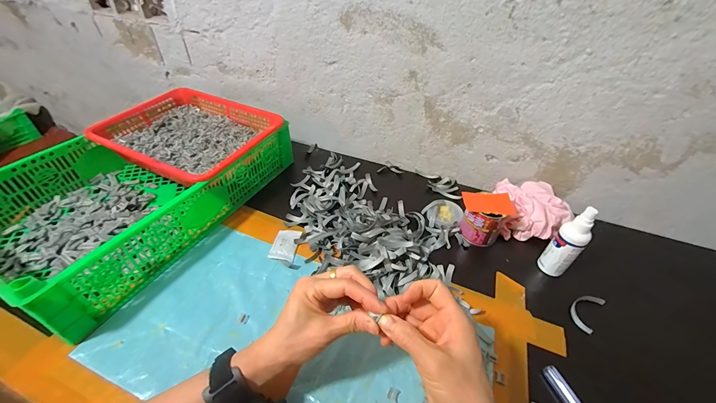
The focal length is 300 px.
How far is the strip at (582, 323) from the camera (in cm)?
44.1
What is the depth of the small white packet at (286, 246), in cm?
50.5
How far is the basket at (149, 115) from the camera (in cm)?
60.6
